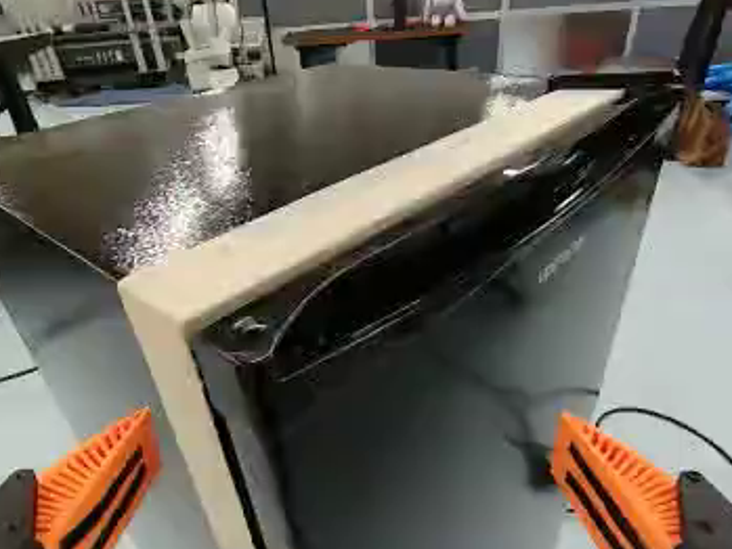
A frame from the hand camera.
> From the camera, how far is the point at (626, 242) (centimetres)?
I'd say 45.4 centimetres.
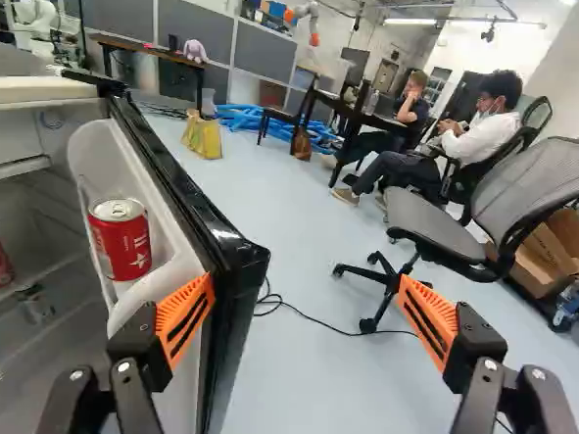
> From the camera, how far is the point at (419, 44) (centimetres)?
I'd say 707.1 centimetres.
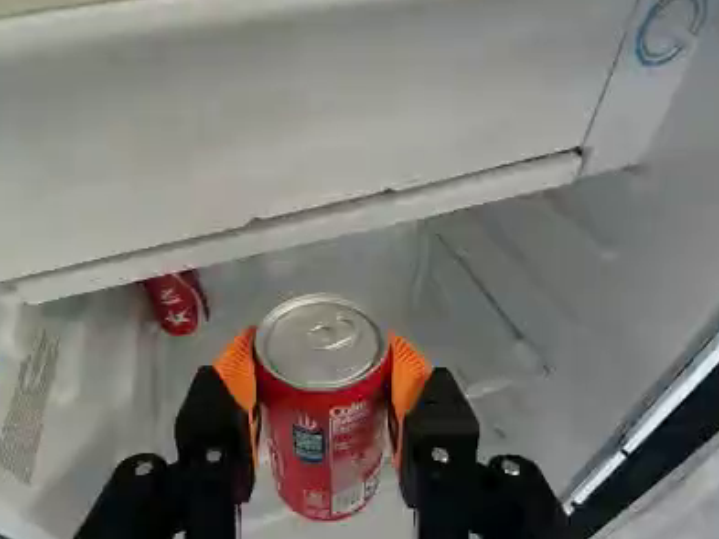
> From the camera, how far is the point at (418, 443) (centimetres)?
I'd say 13.1 centimetres.
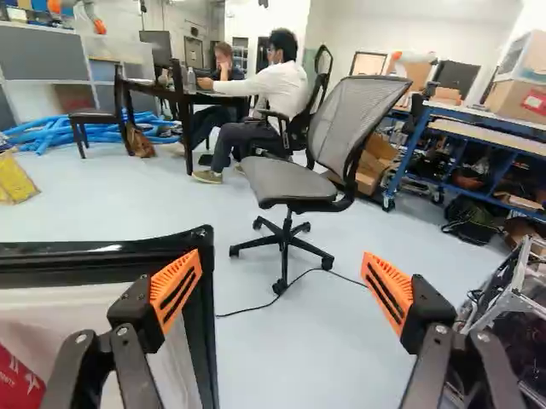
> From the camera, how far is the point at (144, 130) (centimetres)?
I'd say 275.7 centimetres.
